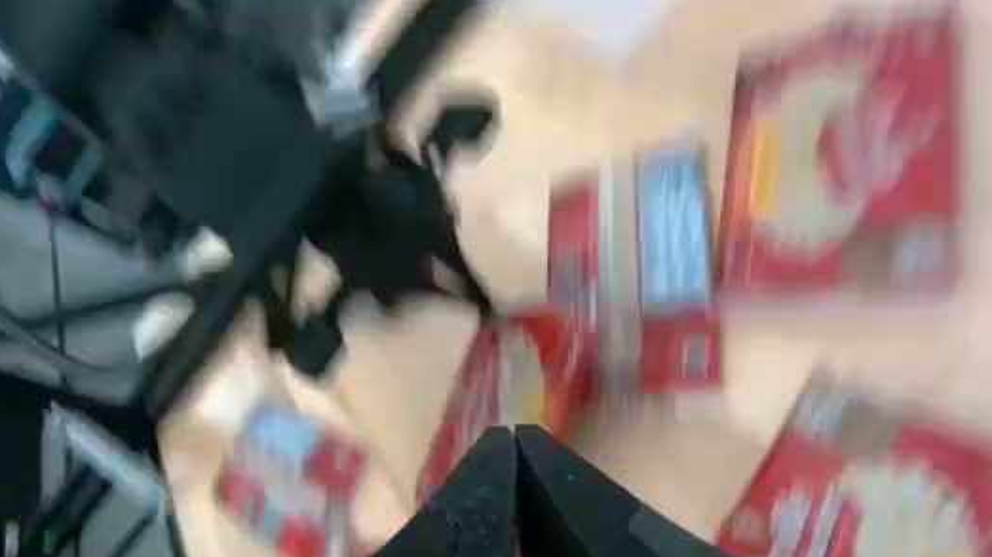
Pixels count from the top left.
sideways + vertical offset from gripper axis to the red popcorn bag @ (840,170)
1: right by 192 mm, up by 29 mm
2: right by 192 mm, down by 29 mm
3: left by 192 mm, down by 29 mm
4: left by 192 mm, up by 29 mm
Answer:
1
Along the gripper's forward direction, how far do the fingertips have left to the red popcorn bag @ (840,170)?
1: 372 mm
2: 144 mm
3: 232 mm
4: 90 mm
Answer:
3
